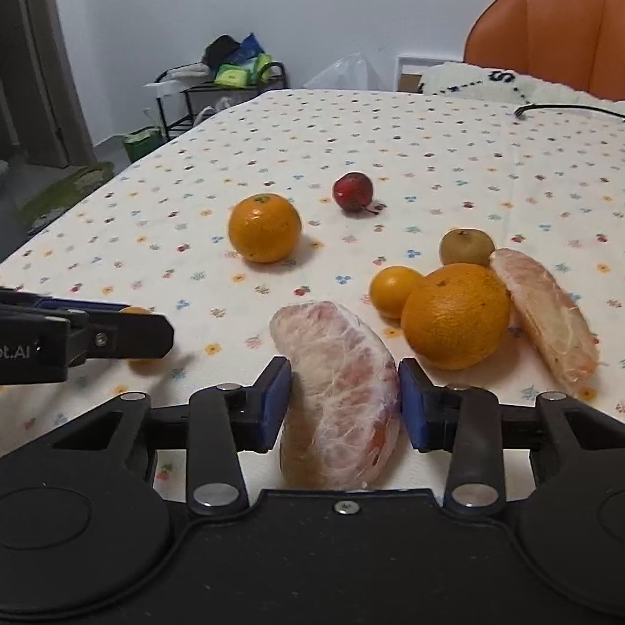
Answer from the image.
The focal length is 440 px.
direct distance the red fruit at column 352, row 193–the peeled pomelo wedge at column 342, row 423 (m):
0.169
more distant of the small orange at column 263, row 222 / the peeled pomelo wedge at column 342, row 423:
small orange
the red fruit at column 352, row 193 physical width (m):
0.025
